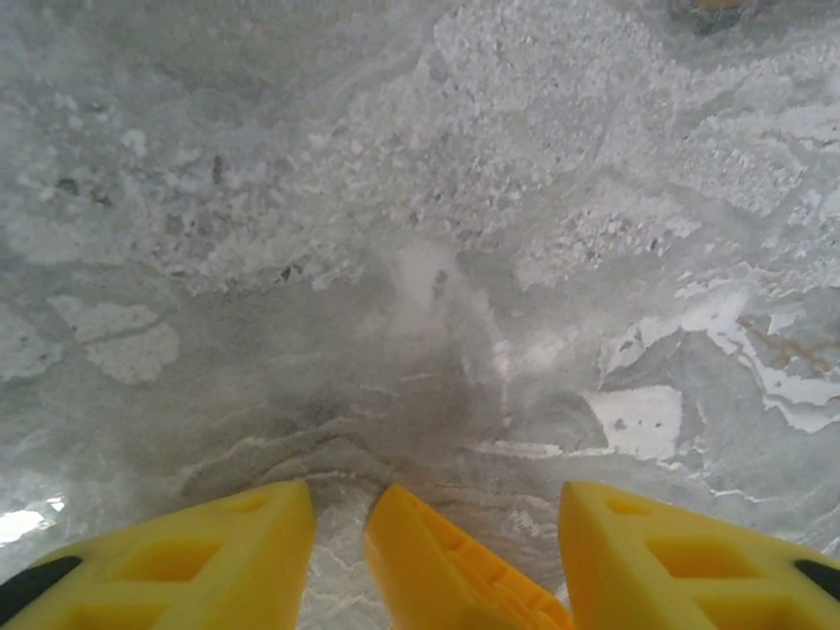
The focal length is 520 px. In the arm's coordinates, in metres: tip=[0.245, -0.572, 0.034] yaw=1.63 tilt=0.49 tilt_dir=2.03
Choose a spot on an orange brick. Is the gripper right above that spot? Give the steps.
Orange brick: pixel (445, 565)
Going straight down, the gripper lands at: (433, 509)
Offset right in the image ≈ -0.002 m
Offset up in the image ≈ -0.004 m
Image right, in the arm's axes = (cos(yaw), sin(yaw)) = (cos(1.63), sin(1.63)) = (-0.059, 0.998)
Image up, in the arm's axes = (-sin(yaw), cos(yaw)) = (-0.998, -0.059)
Move = offset right * image right + offset up * image up = -0.002 * (-0.059, 0.998) + (-0.004) * (-0.998, -0.059) = (0.004, -0.002) m
Goal = tip + move = (0.245, -0.572) + (0.004, -0.002) = (0.249, -0.574) m
Distance to move = sqrt(0.004^2 + (-0.002)^2) = 0.004 m
Lined up (within 0.02 m)? 0.004 < 0.02, so yes
